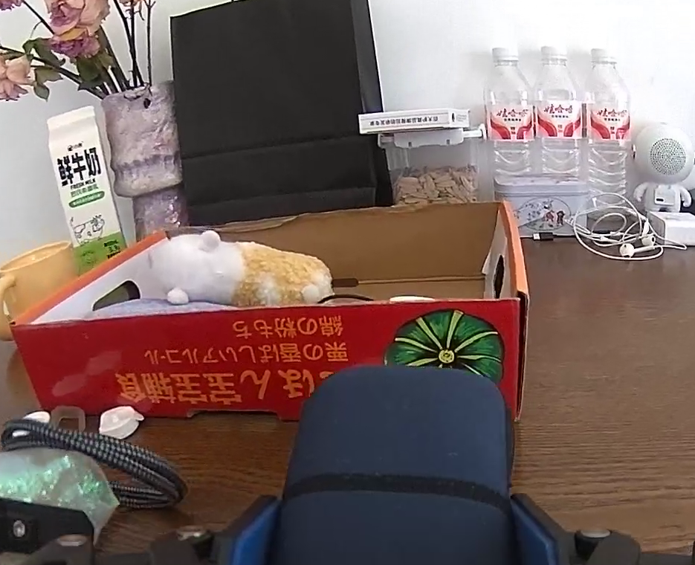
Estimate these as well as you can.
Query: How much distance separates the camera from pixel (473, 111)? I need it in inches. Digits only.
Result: 27.7
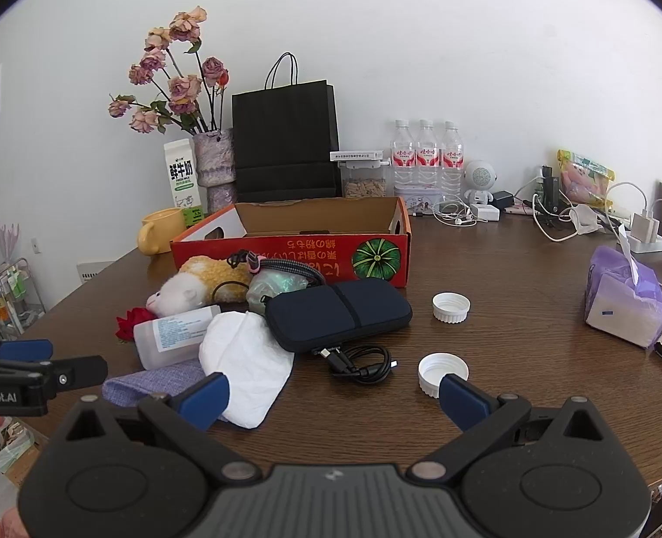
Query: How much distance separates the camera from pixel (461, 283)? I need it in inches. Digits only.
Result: 16.0
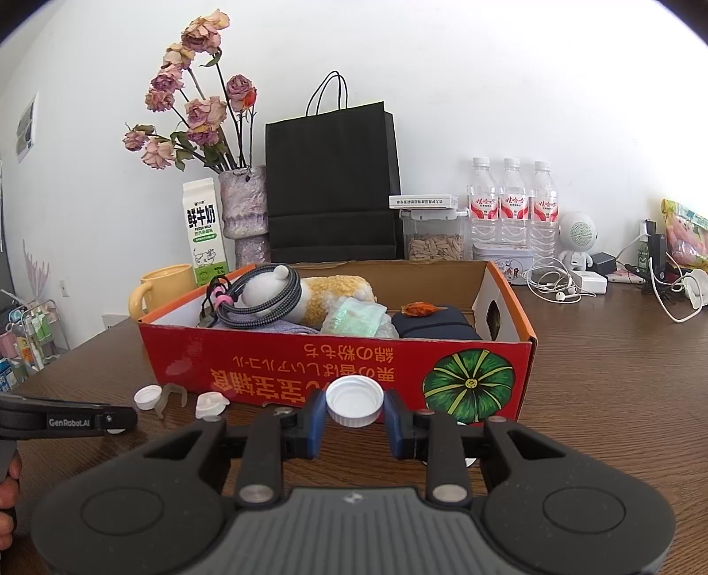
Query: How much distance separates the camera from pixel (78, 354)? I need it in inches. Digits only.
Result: 14.7
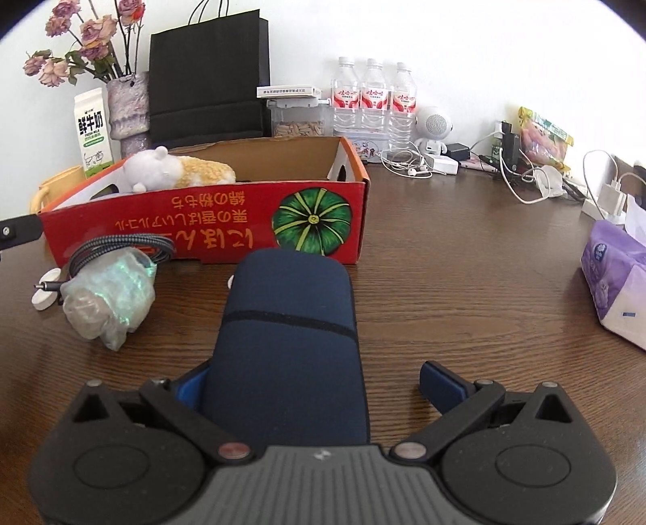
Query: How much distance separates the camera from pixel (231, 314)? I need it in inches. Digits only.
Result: 5.4
